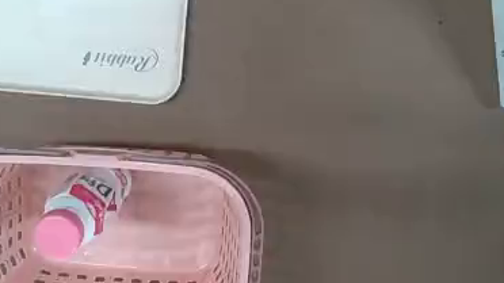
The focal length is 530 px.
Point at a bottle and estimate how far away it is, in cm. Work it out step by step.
Pixel: (92, 195)
Opposite edges: (61, 191), (101, 231)
Apparent span = sqrt((101 - 61)^2 + (231 - 191)^2) = 57 px
True span: about 5.1 cm
Depth = focal length * true span / apparent span = 530 * 5.1 / 57 = 47.4 cm
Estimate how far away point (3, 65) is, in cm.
61.5
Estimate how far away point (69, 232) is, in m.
0.437
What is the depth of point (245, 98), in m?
0.614
